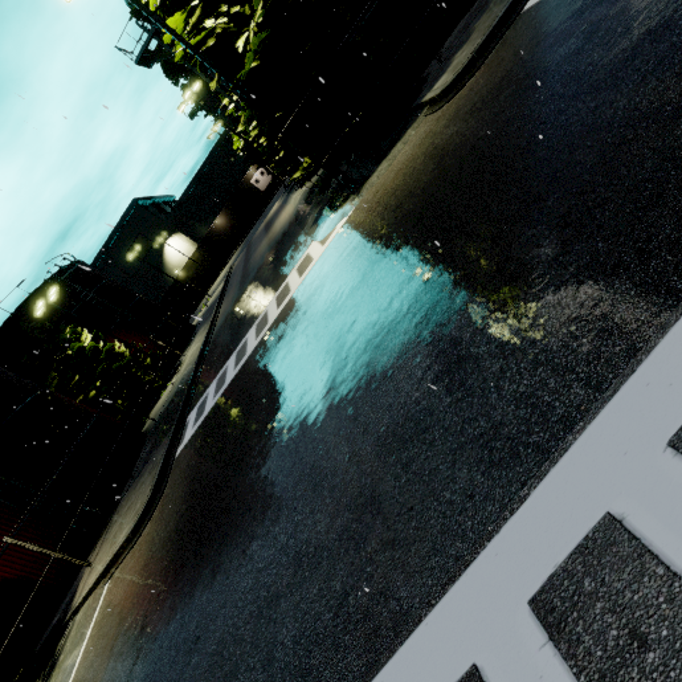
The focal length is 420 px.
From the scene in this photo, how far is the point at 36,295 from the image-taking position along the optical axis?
35.6 m

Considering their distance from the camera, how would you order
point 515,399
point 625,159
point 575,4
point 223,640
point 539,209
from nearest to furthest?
point 515,399, point 625,159, point 539,209, point 223,640, point 575,4

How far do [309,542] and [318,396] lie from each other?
9.19ft

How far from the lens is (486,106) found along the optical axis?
8752 mm

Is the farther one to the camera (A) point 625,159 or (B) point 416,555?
(A) point 625,159

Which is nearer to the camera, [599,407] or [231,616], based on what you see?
[599,407]

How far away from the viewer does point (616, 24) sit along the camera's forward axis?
19.6 ft

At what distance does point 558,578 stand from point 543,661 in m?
0.48

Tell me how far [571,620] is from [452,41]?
56.9 feet

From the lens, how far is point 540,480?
3.23 m

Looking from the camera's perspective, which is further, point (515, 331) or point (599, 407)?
point (515, 331)

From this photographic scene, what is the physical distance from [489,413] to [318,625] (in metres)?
2.84

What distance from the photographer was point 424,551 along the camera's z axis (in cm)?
384

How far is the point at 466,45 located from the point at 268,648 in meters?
15.1

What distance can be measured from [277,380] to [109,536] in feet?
37.3

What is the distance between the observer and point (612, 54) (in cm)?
562

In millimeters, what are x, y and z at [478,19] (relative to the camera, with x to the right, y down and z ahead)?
(4401, -10258, 12904)

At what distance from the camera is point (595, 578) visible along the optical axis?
2581mm

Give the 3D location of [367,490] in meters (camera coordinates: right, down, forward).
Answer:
(0.33, 1.75, 5.05)

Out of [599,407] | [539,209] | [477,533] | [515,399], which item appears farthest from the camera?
[539,209]

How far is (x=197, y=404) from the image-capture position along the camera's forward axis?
1837 cm

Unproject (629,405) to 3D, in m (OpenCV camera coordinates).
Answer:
(2.07, 0.46, 2.94)

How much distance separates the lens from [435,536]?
382 centimetres
